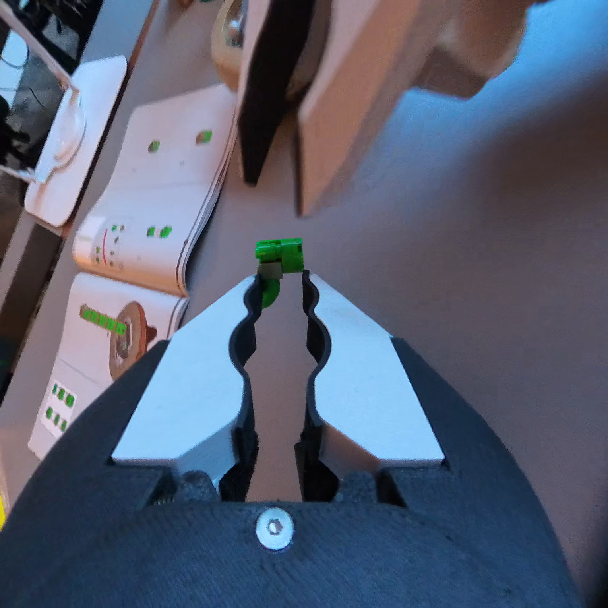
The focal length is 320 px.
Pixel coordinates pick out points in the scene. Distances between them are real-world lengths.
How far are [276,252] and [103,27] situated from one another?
552 millimetres

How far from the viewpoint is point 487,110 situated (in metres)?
0.171

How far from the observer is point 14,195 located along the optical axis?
8.377 feet

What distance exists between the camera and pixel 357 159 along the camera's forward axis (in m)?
0.088

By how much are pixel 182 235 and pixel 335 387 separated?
213 millimetres

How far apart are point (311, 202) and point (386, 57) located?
3.6cm

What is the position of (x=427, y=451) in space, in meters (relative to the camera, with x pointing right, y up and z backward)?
(0.025, -0.030, -0.067)

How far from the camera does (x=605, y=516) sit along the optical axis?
4.80 inches

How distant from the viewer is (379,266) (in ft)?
0.595

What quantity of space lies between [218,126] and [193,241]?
10.9 cm

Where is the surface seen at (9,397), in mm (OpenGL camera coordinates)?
(-355, -112, -363)

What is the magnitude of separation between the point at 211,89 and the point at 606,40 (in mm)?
270

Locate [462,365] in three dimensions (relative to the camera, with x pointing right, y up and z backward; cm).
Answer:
(7.3, -2.8, -15.3)

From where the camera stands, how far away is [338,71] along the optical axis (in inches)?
2.94

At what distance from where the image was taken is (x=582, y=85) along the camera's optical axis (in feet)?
0.504

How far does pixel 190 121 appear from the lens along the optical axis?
0.294 m

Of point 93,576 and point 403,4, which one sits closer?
point 93,576

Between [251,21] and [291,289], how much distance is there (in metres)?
0.131

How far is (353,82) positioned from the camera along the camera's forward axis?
7.5 cm
